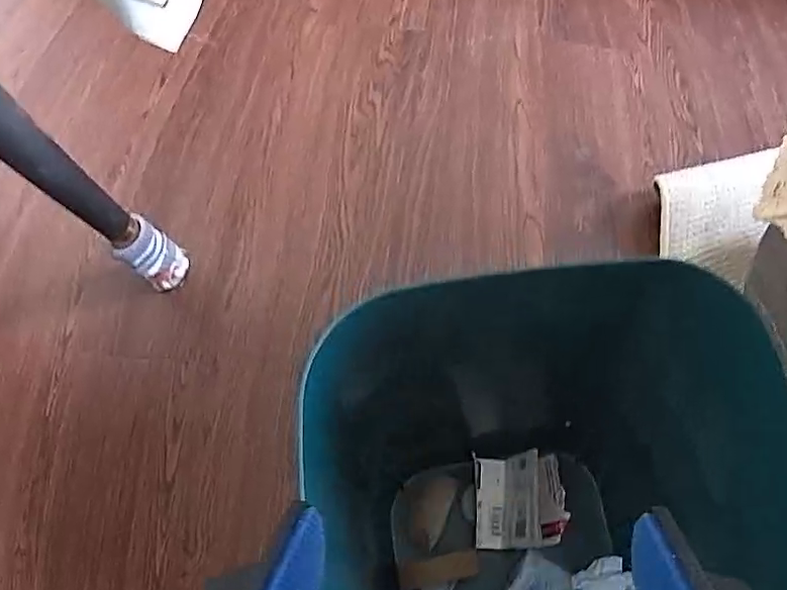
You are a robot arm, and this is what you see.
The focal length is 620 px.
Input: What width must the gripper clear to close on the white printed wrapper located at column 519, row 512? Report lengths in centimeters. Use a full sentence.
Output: The white printed wrapper located at column 519, row 512 is approximately 7.4 cm in width.
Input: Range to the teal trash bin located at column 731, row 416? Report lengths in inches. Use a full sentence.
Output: Looking through the camera, the teal trash bin located at column 731, row 416 is about 12.2 in away.
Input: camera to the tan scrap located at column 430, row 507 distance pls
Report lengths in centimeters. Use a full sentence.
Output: In camera coordinates, the tan scrap located at column 430, row 507 has a depth of 50.2 cm.
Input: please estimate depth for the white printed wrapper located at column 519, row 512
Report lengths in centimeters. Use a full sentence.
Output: The camera is separated from the white printed wrapper located at column 519, row 512 by 49.7 cm.
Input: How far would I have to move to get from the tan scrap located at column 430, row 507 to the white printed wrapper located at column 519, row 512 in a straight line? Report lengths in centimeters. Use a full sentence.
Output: Between the tan scrap located at column 430, row 507 and the white printed wrapper located at column 519, row 512, the distance is 7.3 cm.
